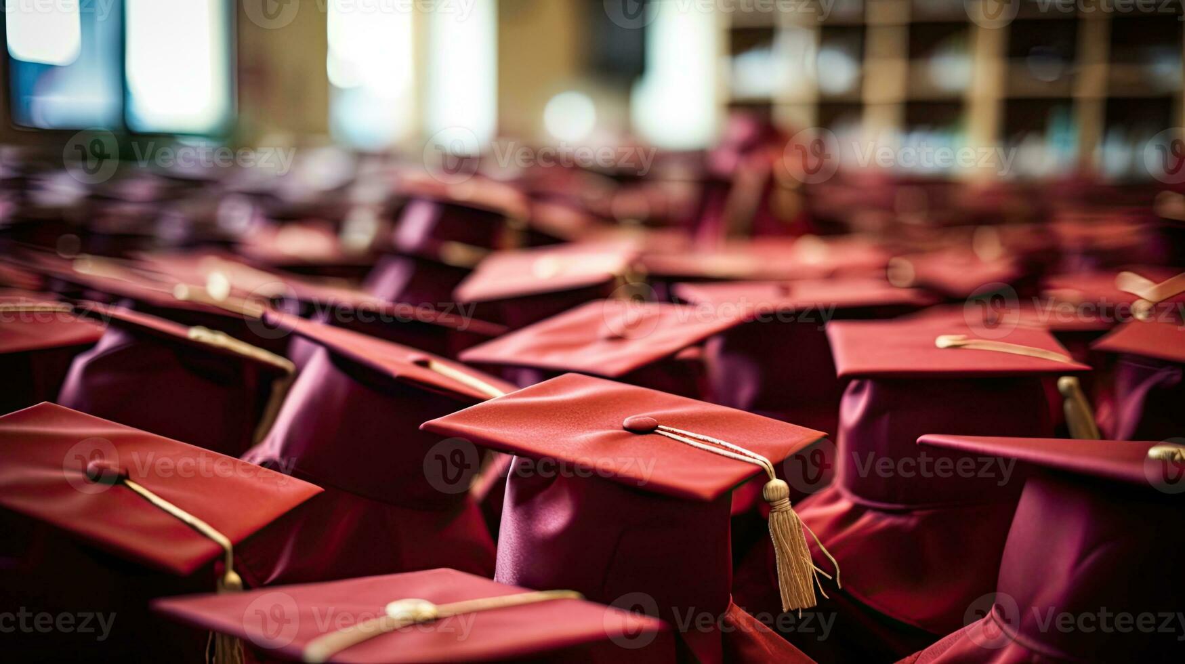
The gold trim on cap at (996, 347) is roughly 0.009 m across.
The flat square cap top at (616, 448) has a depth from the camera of 0.861 m.
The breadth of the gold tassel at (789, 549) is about 0.024 m.
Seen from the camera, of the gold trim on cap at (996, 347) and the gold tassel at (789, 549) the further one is the gold trim on cap.
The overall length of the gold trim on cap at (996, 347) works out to 0.131 m.
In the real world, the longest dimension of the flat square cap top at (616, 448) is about 0.300 m.
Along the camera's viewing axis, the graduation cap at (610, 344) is 1.143 m out.
